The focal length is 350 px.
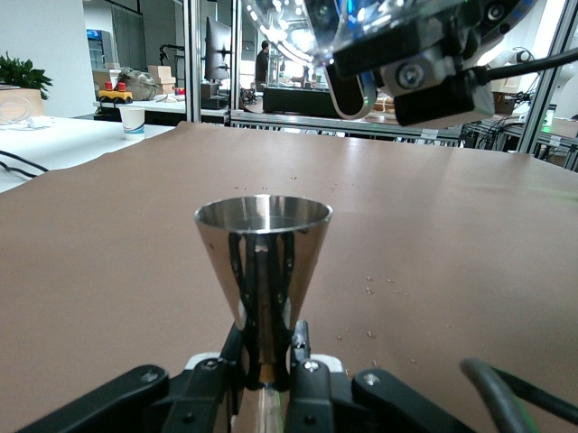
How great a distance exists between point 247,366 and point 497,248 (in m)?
0.42

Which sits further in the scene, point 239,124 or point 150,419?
point 239,124

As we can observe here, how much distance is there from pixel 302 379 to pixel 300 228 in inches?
1.93

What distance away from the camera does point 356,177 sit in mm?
740

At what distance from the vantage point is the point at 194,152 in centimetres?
84.5

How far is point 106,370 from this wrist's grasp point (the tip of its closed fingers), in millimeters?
132

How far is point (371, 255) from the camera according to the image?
0.41 metres

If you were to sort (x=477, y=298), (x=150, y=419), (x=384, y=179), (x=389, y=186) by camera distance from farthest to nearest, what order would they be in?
(x=384, y=179) → (x=389, y=186) → (x=477, y=298) → (x=150, y=419)

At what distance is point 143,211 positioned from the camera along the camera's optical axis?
47.8 centimetres

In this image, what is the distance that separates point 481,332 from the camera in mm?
292

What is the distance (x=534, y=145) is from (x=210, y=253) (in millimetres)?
1404

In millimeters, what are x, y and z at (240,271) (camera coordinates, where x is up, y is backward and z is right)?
(-15, -106, -16)

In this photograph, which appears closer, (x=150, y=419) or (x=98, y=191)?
(x=150, y=419)

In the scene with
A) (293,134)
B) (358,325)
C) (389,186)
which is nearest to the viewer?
(358,325)

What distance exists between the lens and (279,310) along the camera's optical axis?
11.6cm

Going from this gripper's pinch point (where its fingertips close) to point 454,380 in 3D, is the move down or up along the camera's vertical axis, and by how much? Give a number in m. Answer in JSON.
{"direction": "down", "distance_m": 0.049}

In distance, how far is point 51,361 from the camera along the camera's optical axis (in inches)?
9.05

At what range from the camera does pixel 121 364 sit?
9.10 inches

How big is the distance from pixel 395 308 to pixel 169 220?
30.1cm

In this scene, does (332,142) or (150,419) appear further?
(332,142)

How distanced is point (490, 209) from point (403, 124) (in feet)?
1.61

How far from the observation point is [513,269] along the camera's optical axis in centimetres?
40.2

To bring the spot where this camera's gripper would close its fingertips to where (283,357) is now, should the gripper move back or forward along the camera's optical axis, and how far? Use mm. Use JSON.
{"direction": "back", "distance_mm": 35}

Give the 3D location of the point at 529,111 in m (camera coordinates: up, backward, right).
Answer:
(0.370, -1.176, 0.807)

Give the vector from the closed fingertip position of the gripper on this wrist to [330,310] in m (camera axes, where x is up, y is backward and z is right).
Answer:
(-0.017, -0.140, 0.044)

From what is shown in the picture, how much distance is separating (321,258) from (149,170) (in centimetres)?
43.1

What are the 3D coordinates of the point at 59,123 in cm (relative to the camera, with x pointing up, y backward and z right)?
(31.8, -113.4, -76.1)
